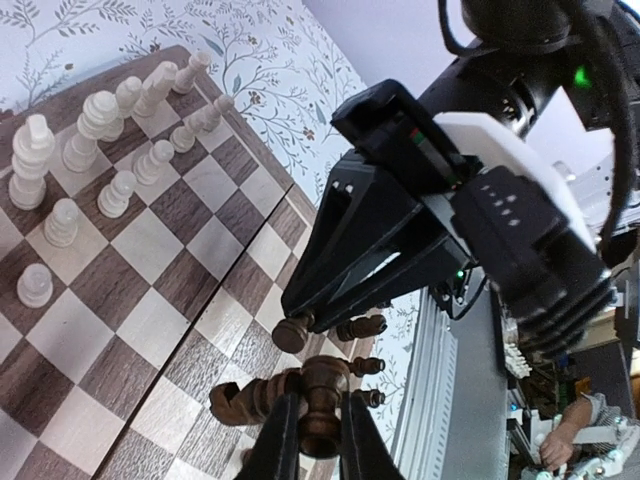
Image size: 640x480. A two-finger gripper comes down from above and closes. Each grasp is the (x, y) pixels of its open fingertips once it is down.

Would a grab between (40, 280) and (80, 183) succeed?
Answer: No

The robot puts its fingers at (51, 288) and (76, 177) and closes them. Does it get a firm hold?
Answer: No

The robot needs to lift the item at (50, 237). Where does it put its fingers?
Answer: [[33, 209], [88, 244]]

